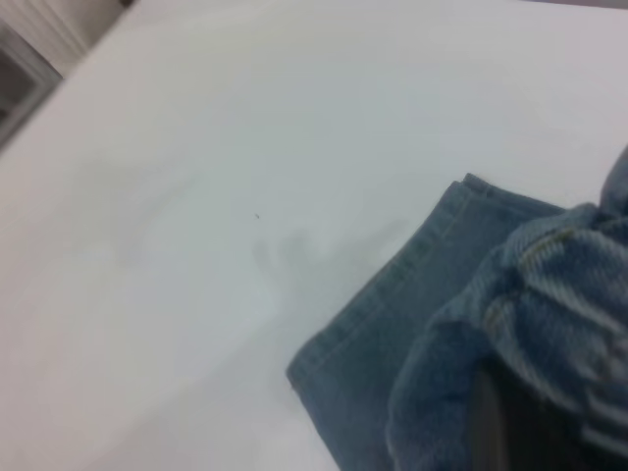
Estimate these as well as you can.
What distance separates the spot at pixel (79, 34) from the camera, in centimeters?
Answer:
About 96.8 centimeters.
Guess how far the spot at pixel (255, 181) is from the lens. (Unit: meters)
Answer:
About 0.520 meters.
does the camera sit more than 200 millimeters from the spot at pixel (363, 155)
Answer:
Yes.
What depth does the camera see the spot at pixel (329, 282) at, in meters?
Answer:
About 0.429 meters.
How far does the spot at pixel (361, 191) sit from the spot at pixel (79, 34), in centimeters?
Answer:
About 71.5 centimeters.
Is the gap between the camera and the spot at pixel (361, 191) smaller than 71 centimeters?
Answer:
Yes.
